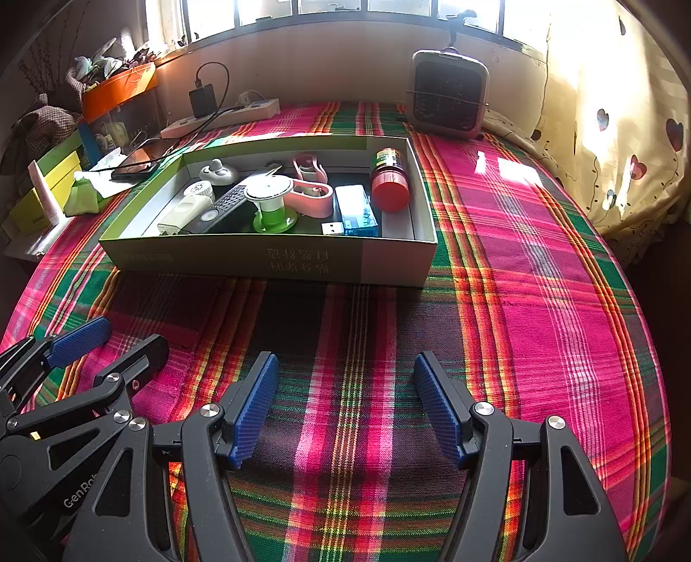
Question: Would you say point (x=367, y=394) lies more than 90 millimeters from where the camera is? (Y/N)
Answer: Y

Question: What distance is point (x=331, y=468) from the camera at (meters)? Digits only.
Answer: 0.094

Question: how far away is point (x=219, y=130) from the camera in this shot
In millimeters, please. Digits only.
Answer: 380

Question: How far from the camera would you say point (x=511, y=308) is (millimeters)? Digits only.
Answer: 142

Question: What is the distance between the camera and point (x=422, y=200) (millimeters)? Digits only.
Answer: 159

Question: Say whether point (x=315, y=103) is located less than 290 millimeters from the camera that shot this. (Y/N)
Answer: N

